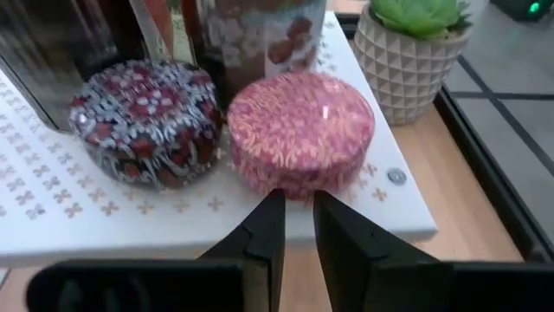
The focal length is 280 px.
The white patterned pot at pixel column 407, row 63 is fixed in place; which horizontal direction should the pink patterned holder at pixel column 300, row 118 be shifted to reach it?
right
To reach where the white patterned pot at pixel column 407, row 63 sits, must the pink patterned holder at pixel column 300, row 118 move closer to the camera or farther from the camera?
farther
In this photo, would you say the white patterned pot at pixel column 407, row 63 is down or up from the pink patterned holder at pixel column 300, row 118?
up
Does the pink patterned holder at pixel column 300, row 118 come in narrower than 12 centimetres?
Yes
